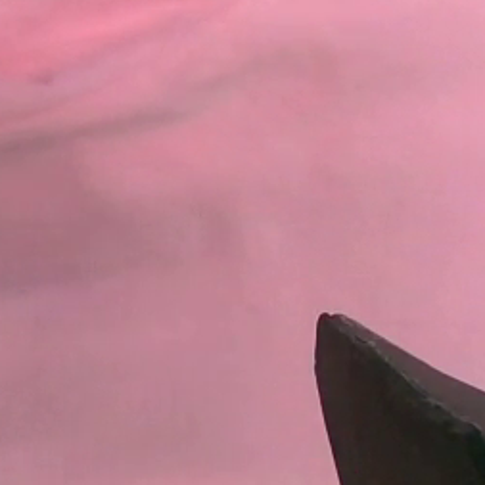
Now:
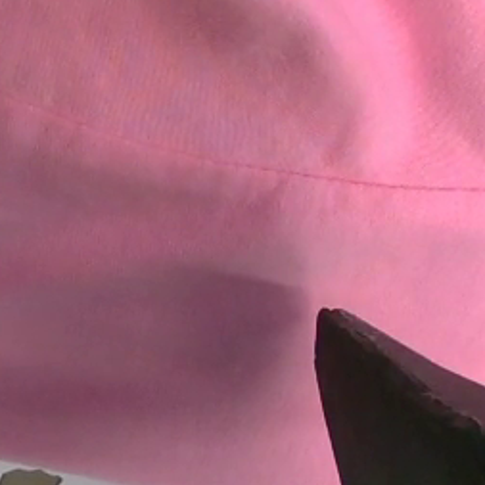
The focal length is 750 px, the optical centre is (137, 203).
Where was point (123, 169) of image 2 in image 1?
out of view
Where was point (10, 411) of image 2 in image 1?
out of view
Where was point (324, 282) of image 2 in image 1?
out of view
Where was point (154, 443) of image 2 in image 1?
out of view
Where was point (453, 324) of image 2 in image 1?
out of view
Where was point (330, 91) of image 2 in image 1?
out of view
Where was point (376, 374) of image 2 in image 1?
on the gripper
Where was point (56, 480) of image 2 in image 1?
out of view
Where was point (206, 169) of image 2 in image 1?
out of view
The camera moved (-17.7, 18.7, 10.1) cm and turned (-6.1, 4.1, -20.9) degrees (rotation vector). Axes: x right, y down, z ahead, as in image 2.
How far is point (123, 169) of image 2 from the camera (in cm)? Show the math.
Match in image 1: out of view, so can't triangulate
Depth by eye ≈ 14.7 cm
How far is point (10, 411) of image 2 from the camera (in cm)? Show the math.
Match in image 1: out of view, so can't triangulate
Depth by eye ≈ 16.0 cm
